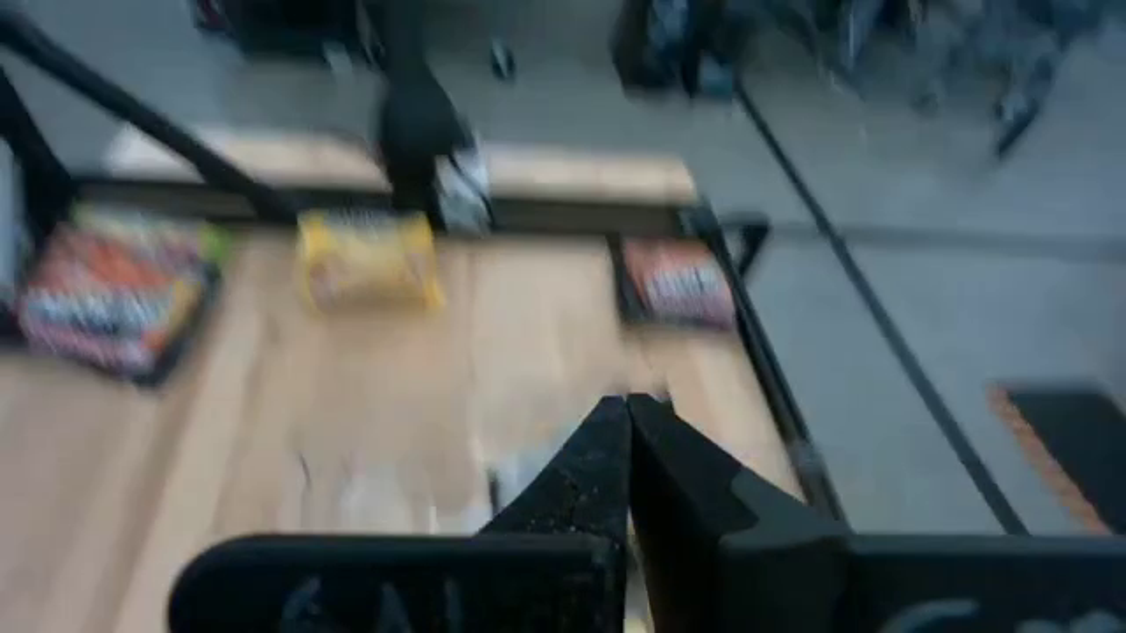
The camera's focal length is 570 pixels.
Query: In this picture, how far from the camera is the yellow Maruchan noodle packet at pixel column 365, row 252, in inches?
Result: 23.2
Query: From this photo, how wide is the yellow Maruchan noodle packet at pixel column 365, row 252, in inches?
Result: 5.4
